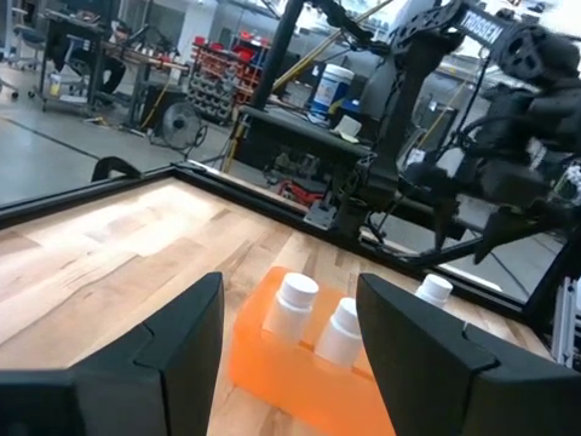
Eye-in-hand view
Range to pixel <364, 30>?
1.070 metres
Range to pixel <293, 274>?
0.407 metres
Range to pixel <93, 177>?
0.614 metres
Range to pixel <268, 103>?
1.159 metres
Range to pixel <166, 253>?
0.484 metres
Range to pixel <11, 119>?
2.890 metres
